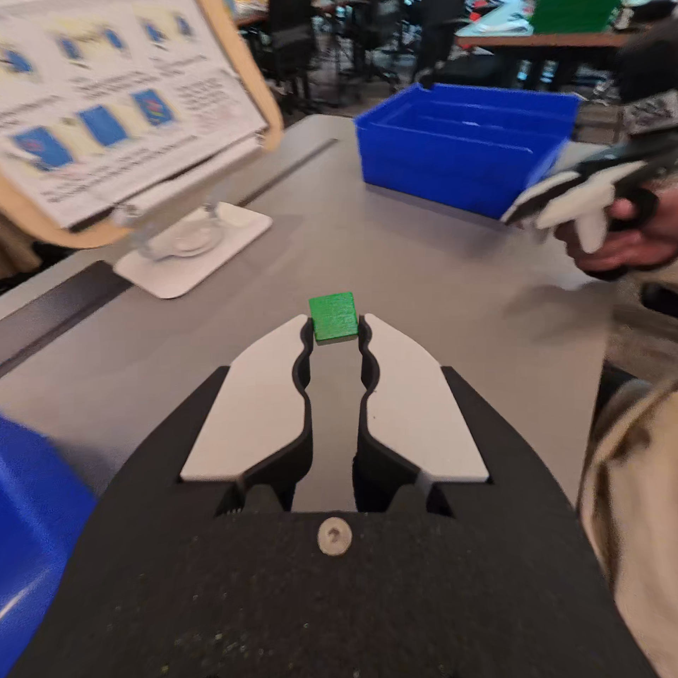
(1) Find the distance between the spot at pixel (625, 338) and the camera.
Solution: 111.4 cm
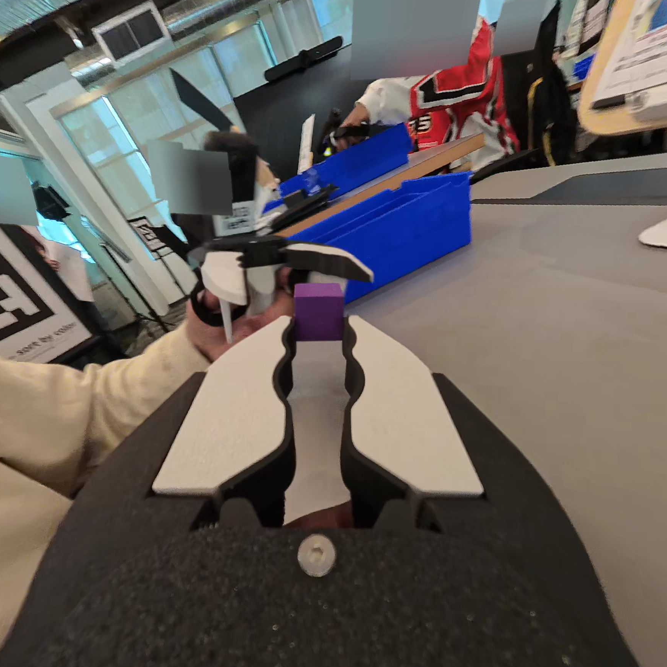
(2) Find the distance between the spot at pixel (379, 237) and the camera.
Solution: 44.9 cm
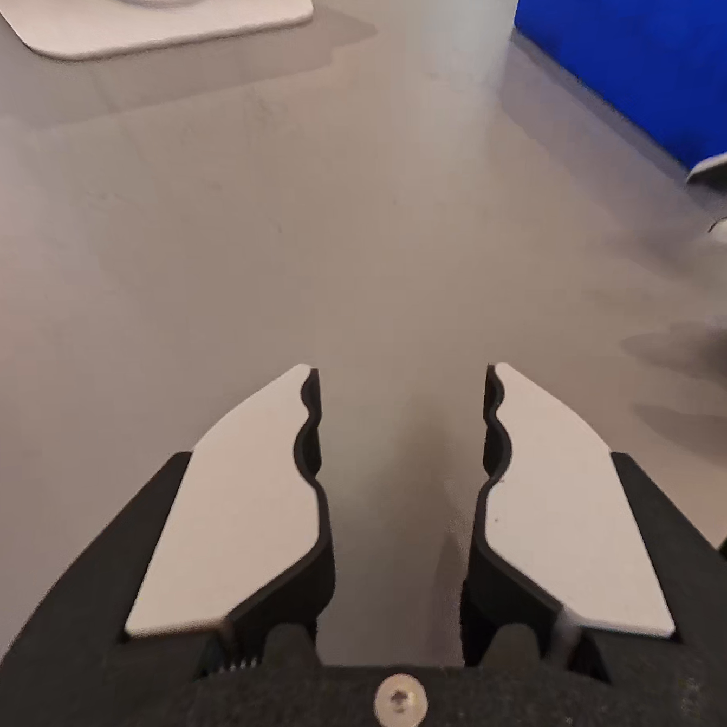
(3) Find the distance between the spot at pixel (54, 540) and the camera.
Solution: 17.4 cm
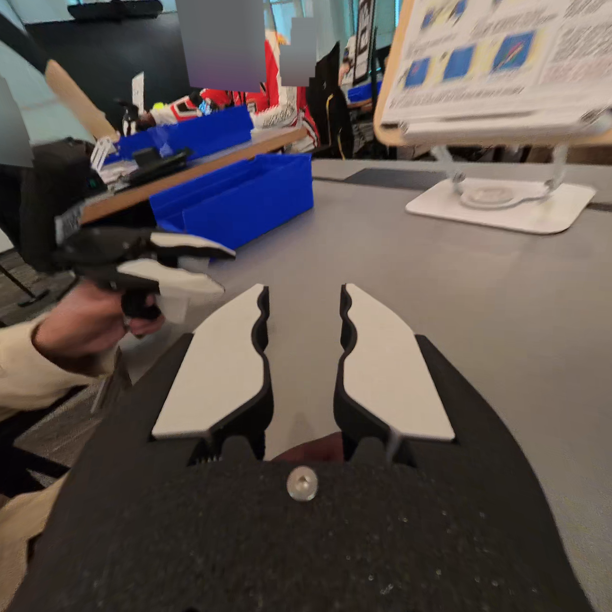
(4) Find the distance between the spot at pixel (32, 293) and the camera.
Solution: 226.3 cm
